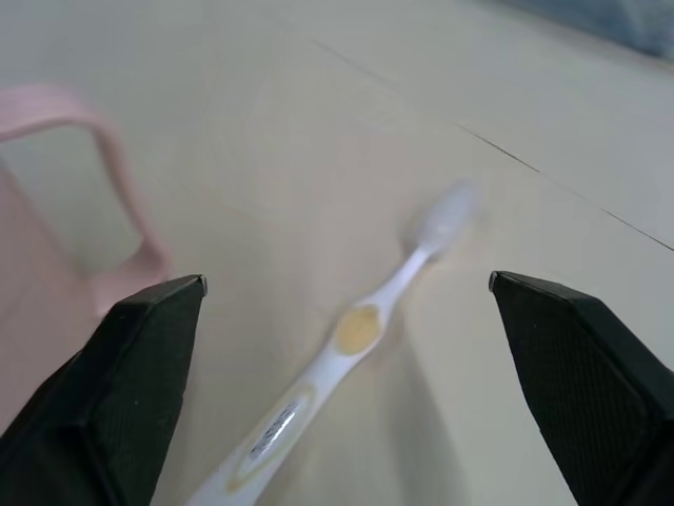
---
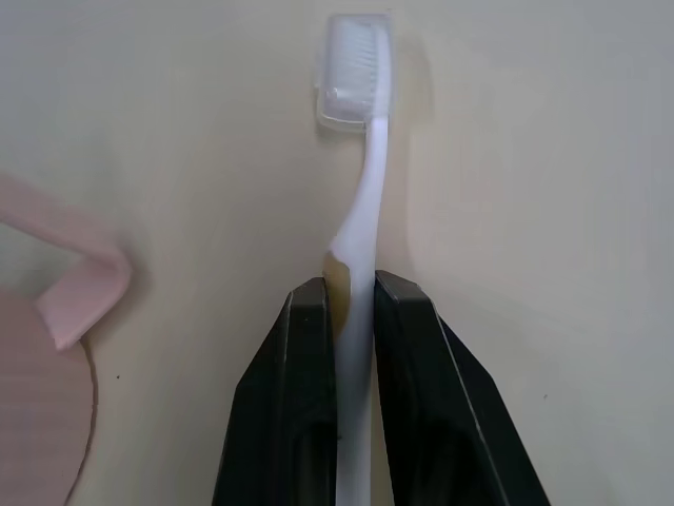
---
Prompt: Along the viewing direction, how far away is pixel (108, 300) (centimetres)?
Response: The picture puts pixel (108, 300) at a depth of 11.1 centimeters.

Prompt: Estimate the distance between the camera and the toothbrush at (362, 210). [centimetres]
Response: The estimated depth of the toothbrush at (362, 210) from the camera is 9.5 centimeters.

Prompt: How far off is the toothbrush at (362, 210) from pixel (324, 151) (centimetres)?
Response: In the real scene, pixel (324, 151) and the toothbrush at (362, 210) are separated by 3.8 centimeters, point to point.

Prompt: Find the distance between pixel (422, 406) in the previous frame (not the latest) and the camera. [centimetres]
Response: Along the camera's viewing axis, pixel (422, 406) in the previous frame (not the latest) is 15.2 centimeters out.

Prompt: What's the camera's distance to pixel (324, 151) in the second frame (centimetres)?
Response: Pixel (324, 151) in the second frame appears at a camera distance of 12.5 centimeters.

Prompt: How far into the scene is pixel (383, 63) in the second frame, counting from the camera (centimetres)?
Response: Pixel (383, 63) in the second frame lies at roughly 11.1 centimeters from the camera.

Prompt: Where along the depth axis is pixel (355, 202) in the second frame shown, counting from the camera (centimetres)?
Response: The z-distance from the camera to pixel (355, 202) in the second frame shown is 9.7 centimeters.

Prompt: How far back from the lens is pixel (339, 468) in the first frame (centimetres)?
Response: The range from the camera to pixel (339, 468) in the first frame is 14.0 centimeters.

